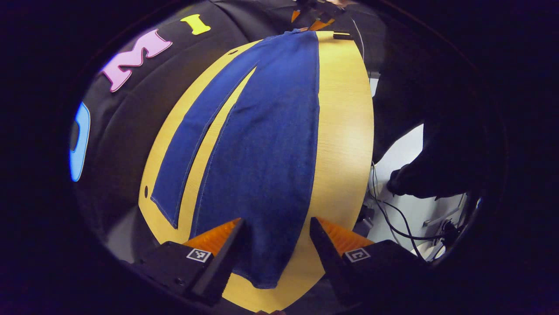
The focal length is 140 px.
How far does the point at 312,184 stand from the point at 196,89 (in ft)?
2.01

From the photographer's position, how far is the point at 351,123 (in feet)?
0.54

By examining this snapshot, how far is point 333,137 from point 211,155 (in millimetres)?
211

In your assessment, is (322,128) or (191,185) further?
(191,185)

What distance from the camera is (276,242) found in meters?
0.14

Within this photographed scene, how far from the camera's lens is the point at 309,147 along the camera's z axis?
0.17 meters

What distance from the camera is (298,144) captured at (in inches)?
7.05

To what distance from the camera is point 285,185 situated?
16.6 cm

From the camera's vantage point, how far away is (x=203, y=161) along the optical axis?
243 mm

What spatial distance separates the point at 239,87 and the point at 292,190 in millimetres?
296

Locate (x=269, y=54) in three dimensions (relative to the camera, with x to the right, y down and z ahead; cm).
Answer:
(-3.1, -36.4, 31.1)

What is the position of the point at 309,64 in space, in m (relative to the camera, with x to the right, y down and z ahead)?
(0.066, -0.236, 0.234)

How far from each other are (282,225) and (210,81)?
1.746ft

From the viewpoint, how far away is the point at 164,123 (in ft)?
1.52

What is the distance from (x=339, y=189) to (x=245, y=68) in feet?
1.39

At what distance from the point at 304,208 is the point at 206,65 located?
0.88 meters

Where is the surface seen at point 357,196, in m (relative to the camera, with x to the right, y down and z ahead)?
(0.087, 0.046, 0.134)

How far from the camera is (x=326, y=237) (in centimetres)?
9.2

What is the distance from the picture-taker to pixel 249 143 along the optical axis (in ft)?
0.69

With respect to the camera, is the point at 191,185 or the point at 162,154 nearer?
the point at 191,185

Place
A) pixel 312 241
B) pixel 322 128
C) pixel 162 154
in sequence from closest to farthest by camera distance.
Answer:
pixel 312 241, pixel 322 128, pixel 162 154

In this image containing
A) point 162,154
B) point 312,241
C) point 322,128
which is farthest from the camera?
point 162,154

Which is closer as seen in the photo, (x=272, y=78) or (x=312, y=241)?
(x=312, y=241)
